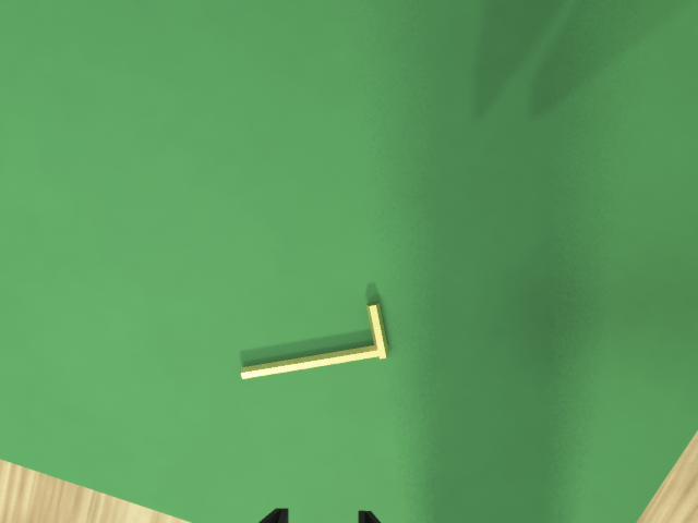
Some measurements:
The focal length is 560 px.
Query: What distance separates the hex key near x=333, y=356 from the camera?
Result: Approximately 0.26 meters.
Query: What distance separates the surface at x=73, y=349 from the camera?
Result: Approximately 0.27 meters.
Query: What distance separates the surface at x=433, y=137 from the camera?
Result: Approximately 0.24 meters.
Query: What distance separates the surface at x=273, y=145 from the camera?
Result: Approximately 0.24 meters.
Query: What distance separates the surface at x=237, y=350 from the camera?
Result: Approximately 0.27 meters.
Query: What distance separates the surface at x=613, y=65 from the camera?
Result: Approximately 0.23 meters.
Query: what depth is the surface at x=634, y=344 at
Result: Approximately 0.26 meters.
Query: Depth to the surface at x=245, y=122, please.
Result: Approximately 0.24 meters.
